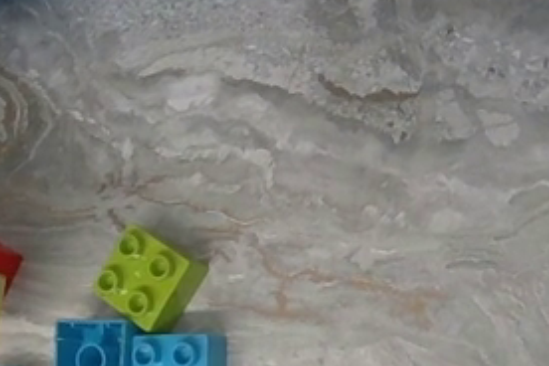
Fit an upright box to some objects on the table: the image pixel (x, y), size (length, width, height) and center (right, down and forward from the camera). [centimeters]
- green toy brick: [144, 279]; [3.3, 3.2, 2.4]; [-4.8, 3.8, 30.3] cm

